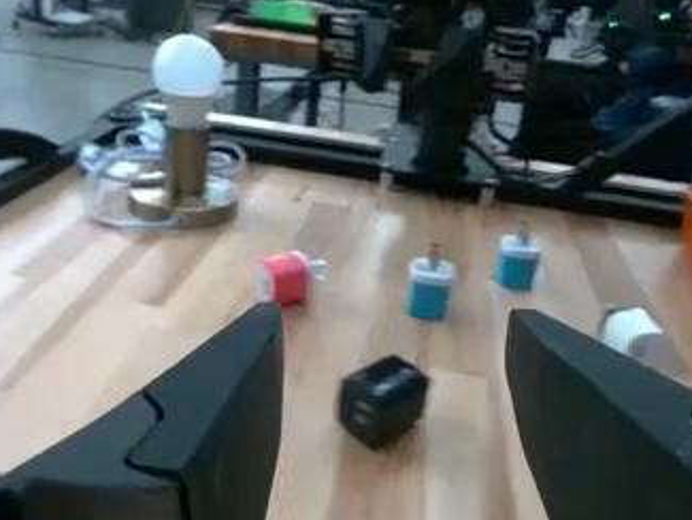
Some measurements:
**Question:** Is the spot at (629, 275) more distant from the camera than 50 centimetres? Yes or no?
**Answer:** yes

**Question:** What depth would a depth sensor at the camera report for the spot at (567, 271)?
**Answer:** ~62.3 centimetres

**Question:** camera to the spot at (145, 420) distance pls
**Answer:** ~6.8 centimetres

